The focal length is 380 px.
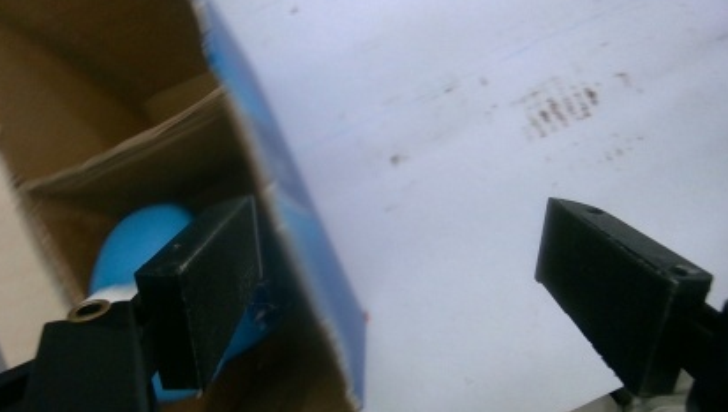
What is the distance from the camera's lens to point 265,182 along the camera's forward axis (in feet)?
0.518

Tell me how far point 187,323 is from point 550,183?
0.324 meters

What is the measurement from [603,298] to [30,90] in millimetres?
253

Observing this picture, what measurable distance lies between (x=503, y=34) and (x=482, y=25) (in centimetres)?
2.0

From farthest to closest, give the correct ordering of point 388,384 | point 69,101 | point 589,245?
point 388,384, point 69,101, point 589,245

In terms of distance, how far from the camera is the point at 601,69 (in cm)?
33.2

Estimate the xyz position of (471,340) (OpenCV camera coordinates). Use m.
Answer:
(0.091, 0.114, 0.322)

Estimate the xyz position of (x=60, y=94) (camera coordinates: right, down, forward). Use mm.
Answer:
(-168, -62, 210)

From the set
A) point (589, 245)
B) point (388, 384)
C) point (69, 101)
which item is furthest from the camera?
point (388, 384)

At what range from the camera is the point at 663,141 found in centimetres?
33.1

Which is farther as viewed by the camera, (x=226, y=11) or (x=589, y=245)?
(x=226, y=11)

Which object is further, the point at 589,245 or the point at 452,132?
the point at 452,132

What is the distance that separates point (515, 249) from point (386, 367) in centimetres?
14.8

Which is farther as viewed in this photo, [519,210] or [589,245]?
[519,210]

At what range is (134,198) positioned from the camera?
224 mm

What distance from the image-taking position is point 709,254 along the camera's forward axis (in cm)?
32.9

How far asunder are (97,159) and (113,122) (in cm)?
12.1

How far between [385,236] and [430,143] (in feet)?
0.290

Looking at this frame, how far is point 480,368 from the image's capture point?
0.322m

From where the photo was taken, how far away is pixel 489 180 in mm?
326

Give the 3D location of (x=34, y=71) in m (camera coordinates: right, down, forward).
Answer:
(-0.170, -0.070, 0.195)

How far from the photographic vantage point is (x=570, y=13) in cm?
33.3

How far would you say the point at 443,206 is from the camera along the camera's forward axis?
12.79 inches
